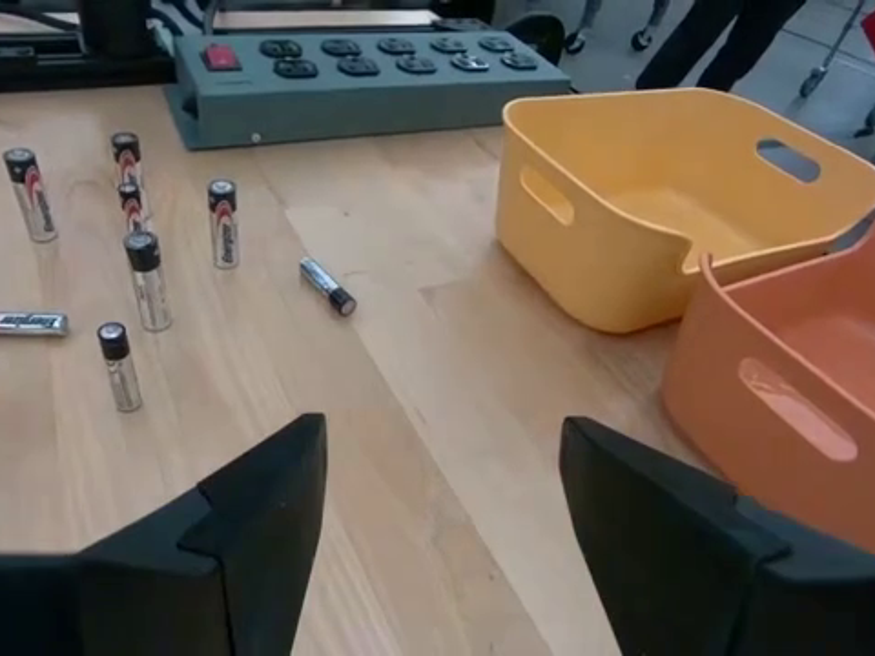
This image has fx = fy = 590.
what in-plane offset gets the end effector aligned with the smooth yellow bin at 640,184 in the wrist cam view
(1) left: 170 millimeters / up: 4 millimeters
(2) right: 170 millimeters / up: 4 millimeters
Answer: 2
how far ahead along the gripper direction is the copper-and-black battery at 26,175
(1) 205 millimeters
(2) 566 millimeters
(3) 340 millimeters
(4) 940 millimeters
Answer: 1
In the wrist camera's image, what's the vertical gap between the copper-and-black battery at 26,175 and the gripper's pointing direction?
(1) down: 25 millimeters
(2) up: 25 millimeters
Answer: 2
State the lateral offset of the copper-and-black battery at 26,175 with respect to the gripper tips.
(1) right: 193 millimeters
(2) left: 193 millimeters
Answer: 2
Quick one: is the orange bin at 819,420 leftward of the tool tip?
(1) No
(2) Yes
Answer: 1
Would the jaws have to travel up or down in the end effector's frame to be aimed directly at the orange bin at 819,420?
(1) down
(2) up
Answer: 1
